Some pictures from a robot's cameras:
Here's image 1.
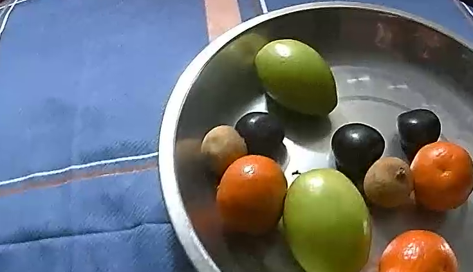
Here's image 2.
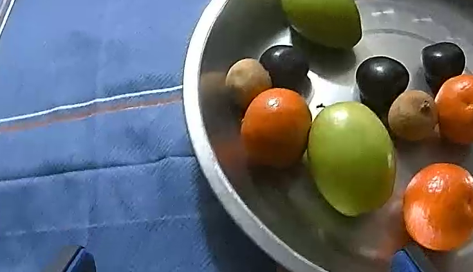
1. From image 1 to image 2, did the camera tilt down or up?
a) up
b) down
b
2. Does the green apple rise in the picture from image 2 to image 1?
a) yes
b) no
b
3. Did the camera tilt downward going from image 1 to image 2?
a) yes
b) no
a
